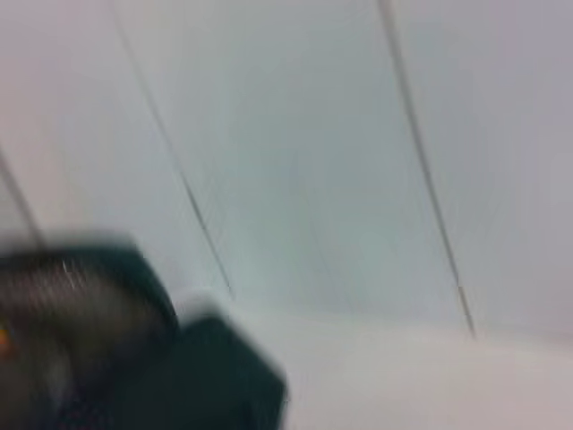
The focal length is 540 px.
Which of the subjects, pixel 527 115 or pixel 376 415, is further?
pixel 376 415

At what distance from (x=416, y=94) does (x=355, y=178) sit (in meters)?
0.110

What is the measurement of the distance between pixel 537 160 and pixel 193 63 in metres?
0.379

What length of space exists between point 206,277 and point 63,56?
382mm

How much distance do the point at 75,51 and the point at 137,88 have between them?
136 millimetres

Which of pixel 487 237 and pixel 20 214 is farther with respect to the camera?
pixel 20 214

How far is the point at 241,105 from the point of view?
585 mm

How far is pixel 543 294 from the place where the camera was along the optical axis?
17.69 inches

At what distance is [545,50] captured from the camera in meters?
0.365

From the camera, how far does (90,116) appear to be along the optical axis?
81.8 cm

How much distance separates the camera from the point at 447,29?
1.314 ft

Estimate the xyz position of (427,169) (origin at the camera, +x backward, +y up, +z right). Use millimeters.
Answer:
(-465, 41, 115)

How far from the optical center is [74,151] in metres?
0.911

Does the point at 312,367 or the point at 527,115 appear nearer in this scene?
the point at 527,115

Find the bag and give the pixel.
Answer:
(116, 349)

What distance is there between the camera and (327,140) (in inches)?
20.68

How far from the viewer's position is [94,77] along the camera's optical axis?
76.4 cm

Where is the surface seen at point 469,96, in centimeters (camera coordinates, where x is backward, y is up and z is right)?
(-41.3, 9.1, 13.4)
